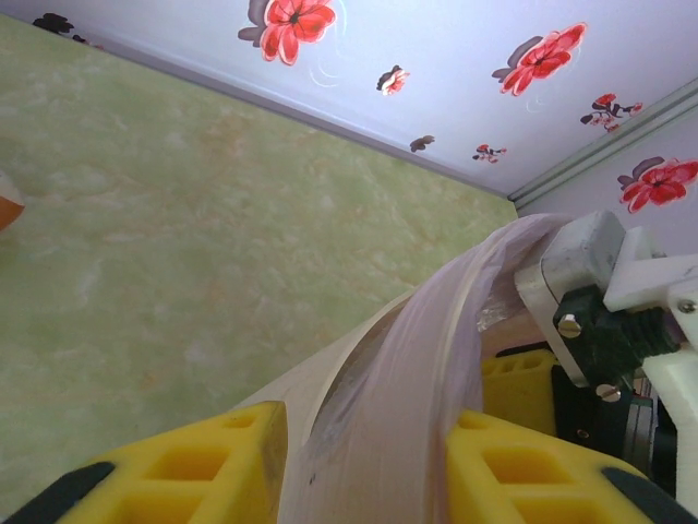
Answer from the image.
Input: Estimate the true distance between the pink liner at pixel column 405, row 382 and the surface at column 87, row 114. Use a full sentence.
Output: Taking depth into account, the pink liner at pixel column 405, row 382 and the surface at column 87, row 114 are 42.5cm apart.
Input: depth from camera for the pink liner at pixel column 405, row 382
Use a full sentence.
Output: Relative to the camera, the pink liner at pixel column 405, row 382 sits at a depth of 8.6cm.
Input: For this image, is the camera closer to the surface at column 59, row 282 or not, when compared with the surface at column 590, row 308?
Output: nope
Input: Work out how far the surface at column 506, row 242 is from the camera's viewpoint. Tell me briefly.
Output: The depth of the surface at column 506, row 242 is 12.4cm.
